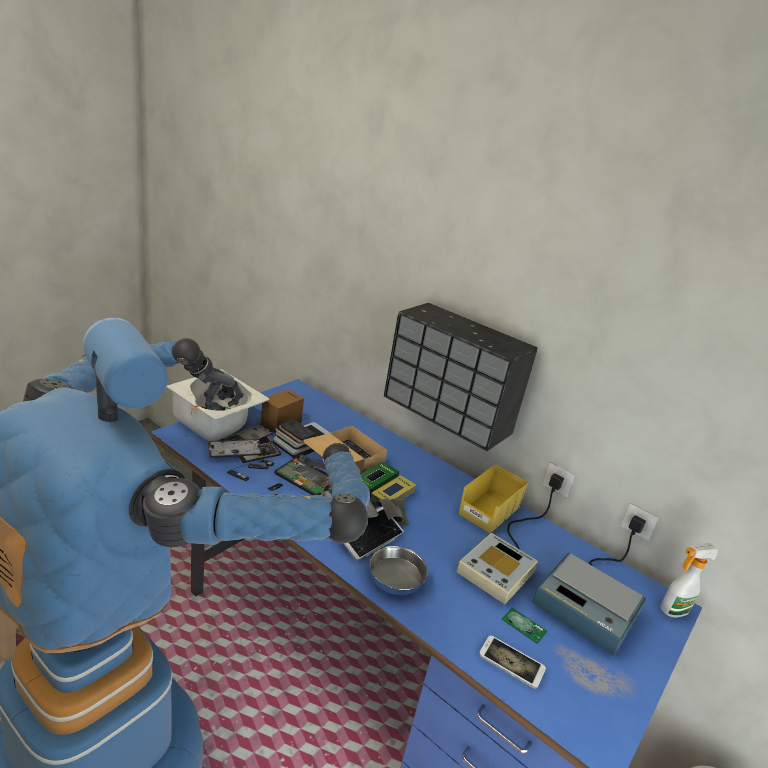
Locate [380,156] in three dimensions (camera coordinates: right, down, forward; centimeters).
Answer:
(-1.1, -72.4, 195.2)

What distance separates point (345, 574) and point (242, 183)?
1586 mm

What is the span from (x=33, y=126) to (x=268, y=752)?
241.7 centimetres

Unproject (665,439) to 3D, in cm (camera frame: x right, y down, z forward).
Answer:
(74.5, 14.7, 162.2)

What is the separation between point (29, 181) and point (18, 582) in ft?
6.223

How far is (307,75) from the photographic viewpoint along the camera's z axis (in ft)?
6.722

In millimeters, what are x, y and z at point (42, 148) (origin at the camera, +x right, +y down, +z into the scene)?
(-1362, -939, 2445)

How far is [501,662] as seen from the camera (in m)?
1.382

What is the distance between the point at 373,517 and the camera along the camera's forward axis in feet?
5.635

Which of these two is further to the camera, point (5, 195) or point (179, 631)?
point (5, 195)

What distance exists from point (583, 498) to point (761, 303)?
2.380 feet

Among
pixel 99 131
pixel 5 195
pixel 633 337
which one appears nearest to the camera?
pixel 633 337

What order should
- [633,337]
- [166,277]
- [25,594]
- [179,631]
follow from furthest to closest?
[166,277], [179,631], [633,337], [25,594]

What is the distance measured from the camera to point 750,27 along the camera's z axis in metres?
1.278

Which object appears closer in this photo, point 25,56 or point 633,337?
point 633,337

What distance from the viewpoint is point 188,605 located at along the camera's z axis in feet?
7.629

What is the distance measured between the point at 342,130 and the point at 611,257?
986mm

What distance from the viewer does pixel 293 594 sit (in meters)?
2.451

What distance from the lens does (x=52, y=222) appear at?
2.589 m

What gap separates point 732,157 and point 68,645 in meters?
1.726

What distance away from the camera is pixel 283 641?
224.9 cm

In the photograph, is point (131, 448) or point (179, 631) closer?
point (131, 448)

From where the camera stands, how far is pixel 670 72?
1390 mm
